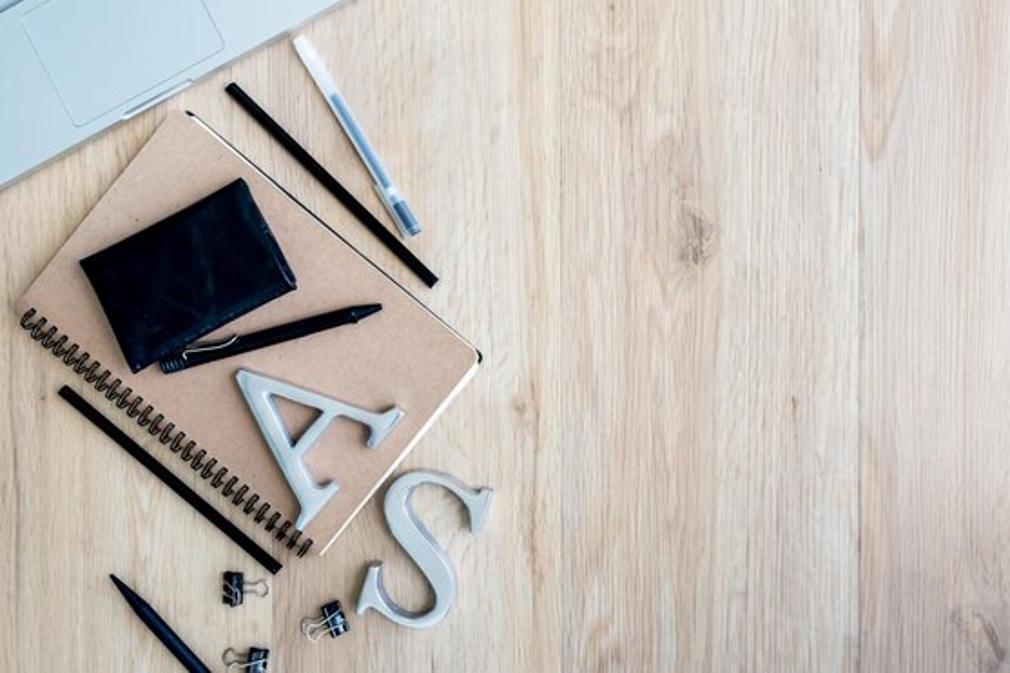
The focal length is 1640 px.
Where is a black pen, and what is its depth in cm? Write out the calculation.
Location: (263, 338)
Endpoints: (162, 365), (381, 307)
Size in the image = sqrt((381 - 162)^2 + (365 - 307)^2) = 227 px
Actual size ≈ 14.1 cm
Depth = focal length * actual size / size in the image = 1640 * 14.1 / 227 = 101.9 cm
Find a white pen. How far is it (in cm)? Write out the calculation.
Location: (358, 138)
Endpoints: (296, 37), (416, 234)
Size in the image = sqrt((416 - 296)^2 + (234 - 37)^2) = 231 px
Actual size ≈ 14.5 cm
Depth = focal length * actual size / size in the image = 1640 * 14.5 / 231 = 102.9 cm
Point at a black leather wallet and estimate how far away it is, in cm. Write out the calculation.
Location: (189, 274)
Endpoints: (107, 318), (271, 231)
Size in the image = sqrt((271 - 107)^2 + (318 - 231)^2) = 186 px
Actual size ≈ 11.4 cm
Depth = focal length * actual size / size in the image = 1640 * 11.4 / 186 = 100.5 cm
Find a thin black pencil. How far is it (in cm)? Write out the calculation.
Location: (169, 479)
Endpoints: (60, 389), (278, 570)
Size in the image = sqrt((278 - 60)^2 + (570 - 389)^2) = 283 px
Actual size ≈ 17.9 cm
Depth = focal length * actual size / size in the image = 1640 * 17.9 / 283 = 103.7 cm
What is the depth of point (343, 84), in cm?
103.2
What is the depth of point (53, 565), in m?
1.048
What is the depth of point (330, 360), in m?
1.028
